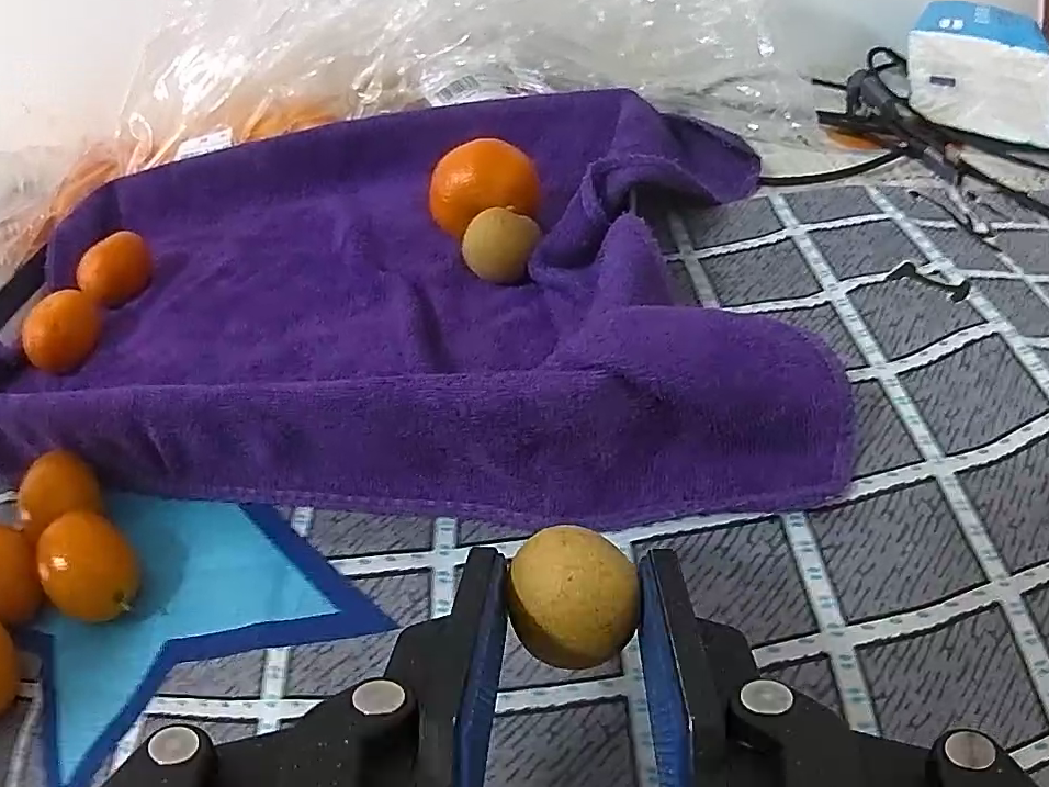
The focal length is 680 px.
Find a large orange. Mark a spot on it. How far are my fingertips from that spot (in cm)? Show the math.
Where the fingertips would meet: pixel (577, 584), depth: about 12.9 cm
Large orange: pixel (482, 172), depth: about 23.6 cm
Forward = object depth - fingertip depth = 23.6 - 12.9 = 10.7 cm
Right of the fingertips: about -3.4 cm
Down from the fingertips: about -11.8 cm
Distance = sqrt(forward^2 + right^2 + down^2) = sqrt(10.7^2 + (-3.4)^2 + (-11.8)^2) = 16.3 cm
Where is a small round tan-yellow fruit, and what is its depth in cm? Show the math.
Position in the image: (573, 583)
Edges: (572, 526), (572, 669)
Apparent span = 669 - 526 = 143 px
Physical span: about 2.4 cm
Distance from the camera = focal length * physical span / apparent span = 680 * 2.4 / 143 = 11.4 cm
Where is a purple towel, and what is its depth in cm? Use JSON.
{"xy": [312, 346], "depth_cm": 22.5}
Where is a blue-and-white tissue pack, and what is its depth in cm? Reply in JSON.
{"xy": [982, 68], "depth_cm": 28.5}
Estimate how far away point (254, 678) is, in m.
0.140
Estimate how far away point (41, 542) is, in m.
0.145
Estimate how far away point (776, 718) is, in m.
0.071
